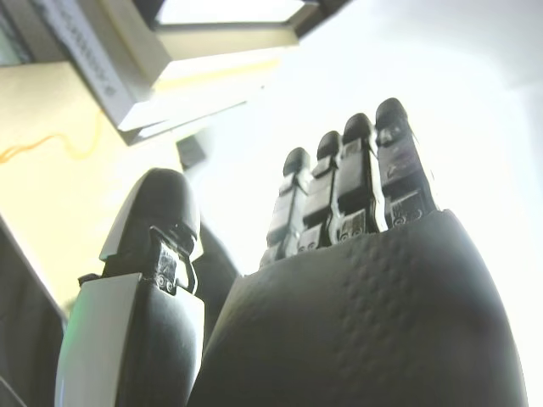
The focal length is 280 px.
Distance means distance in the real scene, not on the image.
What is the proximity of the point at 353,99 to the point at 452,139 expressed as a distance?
137mm

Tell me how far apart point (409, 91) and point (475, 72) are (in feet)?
0.23

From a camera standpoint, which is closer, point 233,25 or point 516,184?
point 233,25

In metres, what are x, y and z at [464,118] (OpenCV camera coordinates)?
(0.207, -0.117, 0.332)

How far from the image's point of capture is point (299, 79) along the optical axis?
403 millimetres

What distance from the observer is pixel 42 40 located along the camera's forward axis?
196 mm

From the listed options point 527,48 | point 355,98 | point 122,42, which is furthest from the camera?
point 355,98

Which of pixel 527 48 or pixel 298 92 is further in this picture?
pixel 298 92

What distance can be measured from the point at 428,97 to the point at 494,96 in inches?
2.70

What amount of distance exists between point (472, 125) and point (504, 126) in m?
0.03

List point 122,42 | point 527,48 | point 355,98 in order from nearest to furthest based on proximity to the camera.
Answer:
point 122,42, point 527,48, point 355,98

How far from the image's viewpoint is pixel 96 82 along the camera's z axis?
0.18 meters

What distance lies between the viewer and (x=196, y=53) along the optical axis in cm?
17.4

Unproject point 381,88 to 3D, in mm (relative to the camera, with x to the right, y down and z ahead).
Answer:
(116, -163, 358)

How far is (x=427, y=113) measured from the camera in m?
0.35

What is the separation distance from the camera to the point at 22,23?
0.20 metres

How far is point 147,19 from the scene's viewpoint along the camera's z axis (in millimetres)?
150

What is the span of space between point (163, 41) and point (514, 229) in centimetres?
43.6

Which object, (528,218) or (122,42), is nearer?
(122,42)

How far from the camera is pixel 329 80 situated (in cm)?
38.5

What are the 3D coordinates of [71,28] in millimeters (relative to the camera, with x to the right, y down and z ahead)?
(-139, -119, 173)

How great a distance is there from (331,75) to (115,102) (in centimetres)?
28.5

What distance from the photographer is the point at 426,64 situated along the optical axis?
0.32 metres
